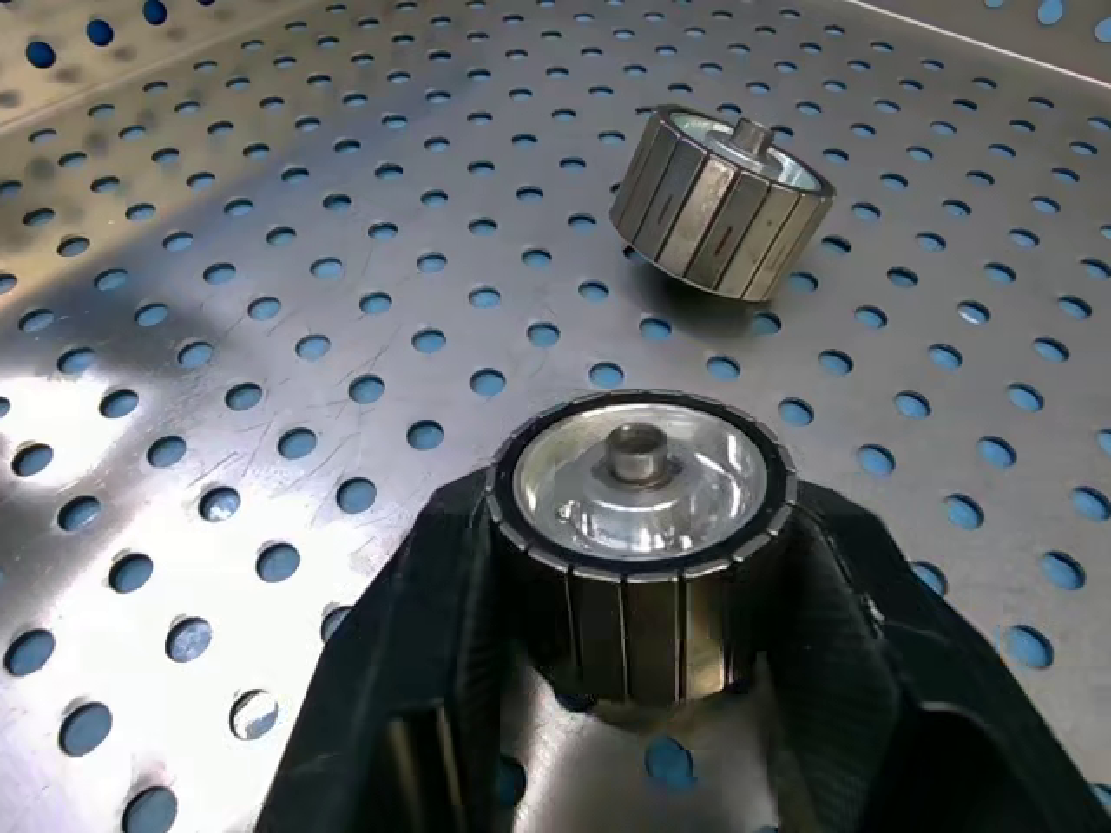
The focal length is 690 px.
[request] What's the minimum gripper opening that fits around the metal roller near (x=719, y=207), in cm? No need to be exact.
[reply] 3 centimetres.
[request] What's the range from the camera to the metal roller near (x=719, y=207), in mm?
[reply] 114 millimetres.
